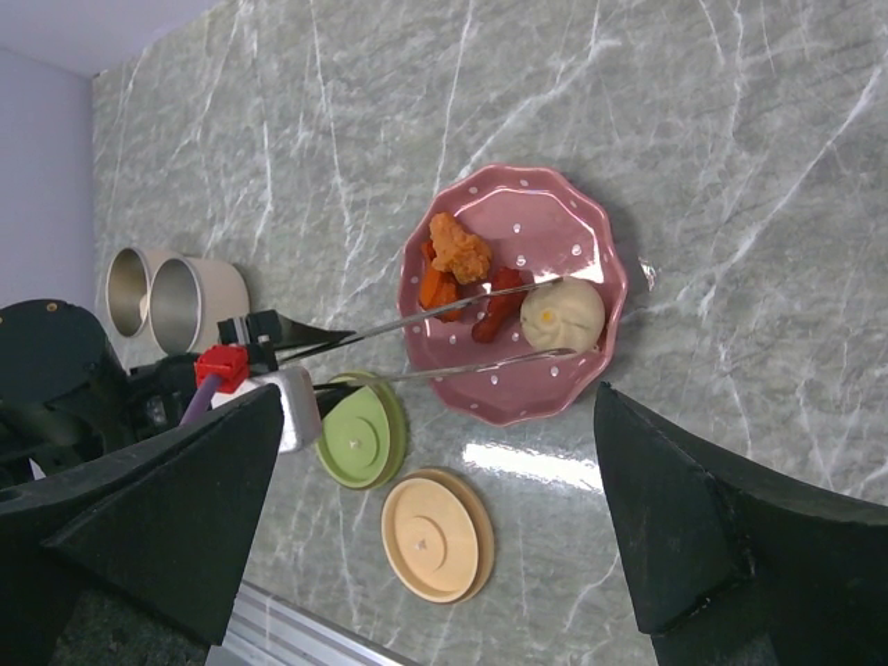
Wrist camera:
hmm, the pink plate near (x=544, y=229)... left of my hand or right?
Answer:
right
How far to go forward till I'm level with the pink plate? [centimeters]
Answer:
23.4
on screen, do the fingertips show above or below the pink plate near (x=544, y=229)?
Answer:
below
